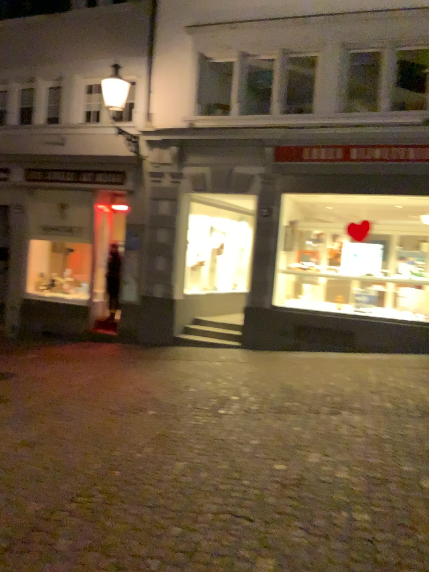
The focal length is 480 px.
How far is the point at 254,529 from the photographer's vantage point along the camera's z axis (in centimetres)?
253

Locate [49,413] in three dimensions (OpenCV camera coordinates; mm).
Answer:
(-1602, 1301, 4652)

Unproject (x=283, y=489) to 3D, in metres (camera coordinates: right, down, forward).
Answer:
(0.44, 1.32, 3.01)

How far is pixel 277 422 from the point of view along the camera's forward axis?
4344 millimetres

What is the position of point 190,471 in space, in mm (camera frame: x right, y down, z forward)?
(-164, 1329, 3311)

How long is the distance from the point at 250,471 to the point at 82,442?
1.49m

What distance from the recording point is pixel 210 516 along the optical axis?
269 centimetres

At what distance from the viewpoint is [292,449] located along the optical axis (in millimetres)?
3721

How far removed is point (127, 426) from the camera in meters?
4.27

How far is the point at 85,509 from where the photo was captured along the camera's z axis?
281cm

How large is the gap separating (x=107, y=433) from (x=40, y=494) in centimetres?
110

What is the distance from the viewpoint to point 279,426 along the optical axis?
4.23 metres

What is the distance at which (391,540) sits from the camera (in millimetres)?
2375

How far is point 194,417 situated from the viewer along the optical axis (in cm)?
445
